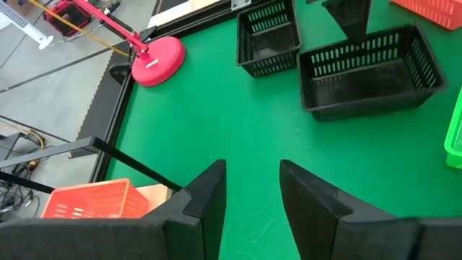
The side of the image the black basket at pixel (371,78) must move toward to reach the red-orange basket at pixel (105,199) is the left.
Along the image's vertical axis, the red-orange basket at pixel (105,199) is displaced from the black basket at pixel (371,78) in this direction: down.
